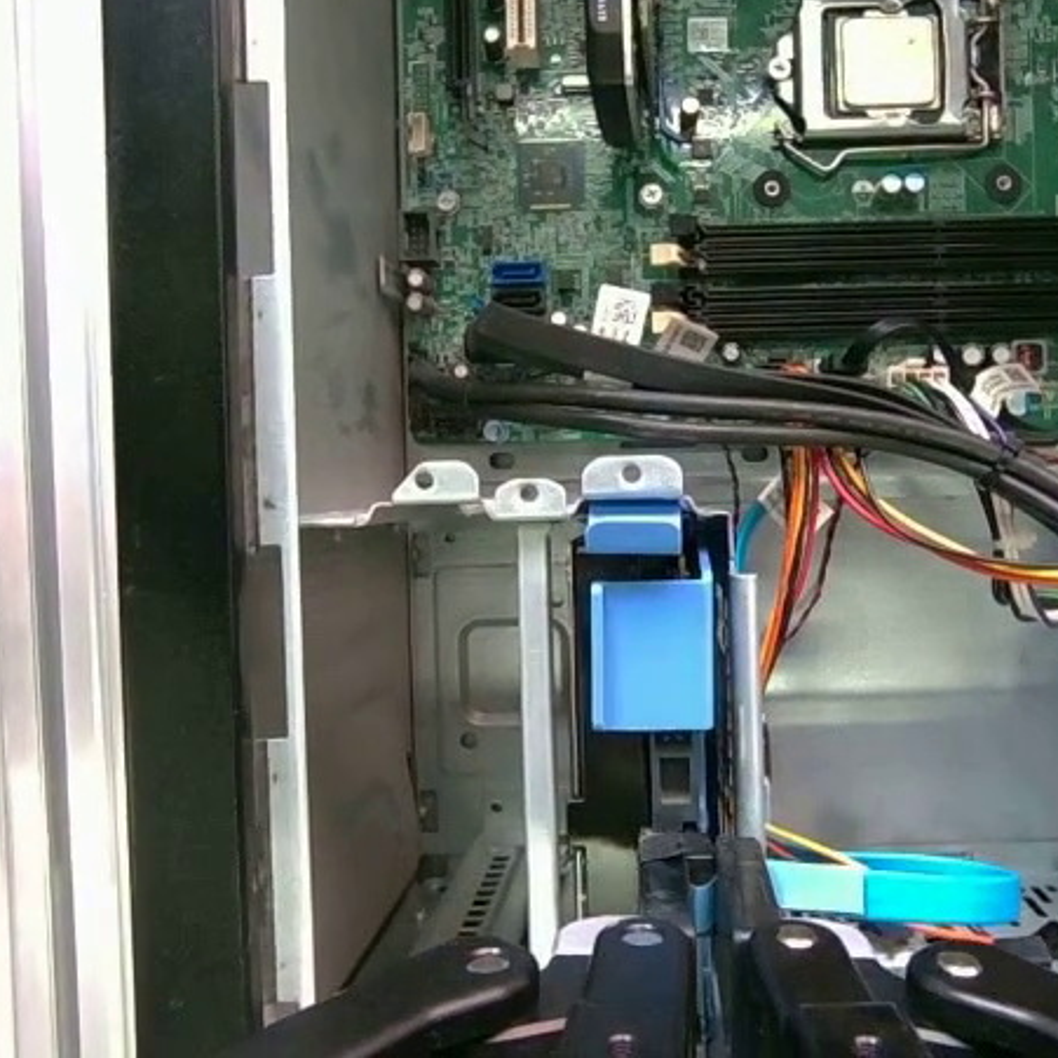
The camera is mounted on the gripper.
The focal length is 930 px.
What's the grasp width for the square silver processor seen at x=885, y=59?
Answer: 1.3 inches
